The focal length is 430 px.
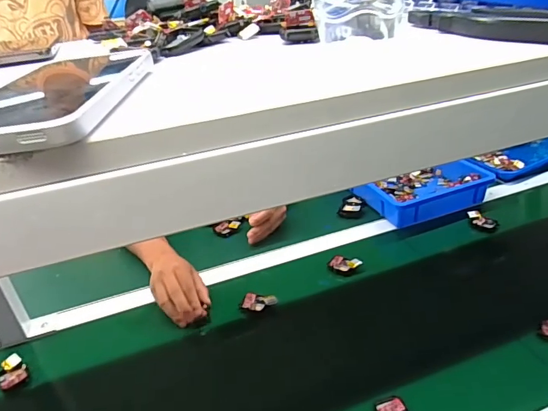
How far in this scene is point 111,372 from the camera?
2.753ft

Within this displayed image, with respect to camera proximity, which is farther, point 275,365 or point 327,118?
point 275,365

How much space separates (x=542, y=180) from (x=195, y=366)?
0.867m

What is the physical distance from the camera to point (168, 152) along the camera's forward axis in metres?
0.212

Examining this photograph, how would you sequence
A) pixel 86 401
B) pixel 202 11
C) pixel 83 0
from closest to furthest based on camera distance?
1. pixel 202 11
2. pixel 86 401
3. pixel 83 0

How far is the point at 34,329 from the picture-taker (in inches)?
26.76

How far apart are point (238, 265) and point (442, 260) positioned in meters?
0.647

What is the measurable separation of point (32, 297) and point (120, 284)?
0.502 ft

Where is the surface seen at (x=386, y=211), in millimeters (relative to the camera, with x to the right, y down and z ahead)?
(227, 12, 855)

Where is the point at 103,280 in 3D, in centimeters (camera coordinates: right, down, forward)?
(-34.1, 15.1, 86.2)

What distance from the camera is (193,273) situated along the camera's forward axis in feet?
2.344

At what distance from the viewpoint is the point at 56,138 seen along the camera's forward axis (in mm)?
185

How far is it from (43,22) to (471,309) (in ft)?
4.893

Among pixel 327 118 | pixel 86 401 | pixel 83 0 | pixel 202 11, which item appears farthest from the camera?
pixel 83 0

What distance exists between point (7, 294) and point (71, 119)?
58.3 cm

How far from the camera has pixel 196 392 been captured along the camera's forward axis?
0.862m

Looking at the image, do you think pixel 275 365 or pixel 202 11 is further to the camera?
pixel 275 365

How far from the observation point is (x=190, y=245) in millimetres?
834

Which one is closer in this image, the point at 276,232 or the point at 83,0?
the point at 276,232

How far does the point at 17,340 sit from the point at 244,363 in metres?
0.408

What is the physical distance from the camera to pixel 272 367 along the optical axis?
2.843 ft

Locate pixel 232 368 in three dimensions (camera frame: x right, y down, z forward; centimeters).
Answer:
(-8.4, 33.1, 87.1)

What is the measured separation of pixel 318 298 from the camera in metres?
0.867
